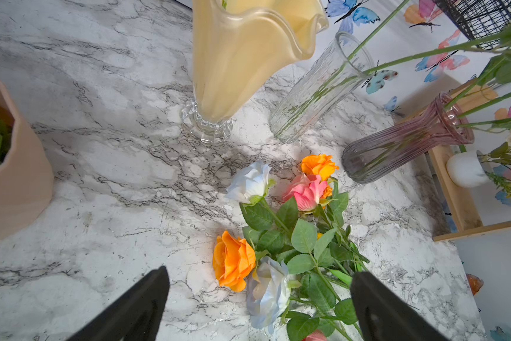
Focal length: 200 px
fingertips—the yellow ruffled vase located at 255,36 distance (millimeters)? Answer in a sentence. The yellow ruffled vase located at 255,36 sits 165 mm from the gripper's fingertips.
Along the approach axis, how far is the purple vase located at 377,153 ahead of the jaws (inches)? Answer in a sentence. Along where the gripper points, the separation between its tips and the purple vase located at 377,153 is 12.6 in.
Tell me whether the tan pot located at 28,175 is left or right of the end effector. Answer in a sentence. From the hand's current position, the tan pot located at 28,175 is to the left.
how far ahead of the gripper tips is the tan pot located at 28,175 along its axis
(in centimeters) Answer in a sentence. The along-axis distance from the fingertips to the tan pot located at 28,175 works out to 9.0 cm.
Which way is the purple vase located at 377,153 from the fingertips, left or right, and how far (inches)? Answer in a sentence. For the fingers to line up with the purple vase located at 377,153, the hand should shift 9.7 in to the right.
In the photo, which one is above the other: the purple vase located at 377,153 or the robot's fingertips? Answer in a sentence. The purple vase located at 377,153 appears above the robot's fingertips in the photo.
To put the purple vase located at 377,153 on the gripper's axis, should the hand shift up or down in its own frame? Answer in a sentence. In the end effector's frame, pointing straight at the purple vase located at 377,153 requires the gripper to move down.
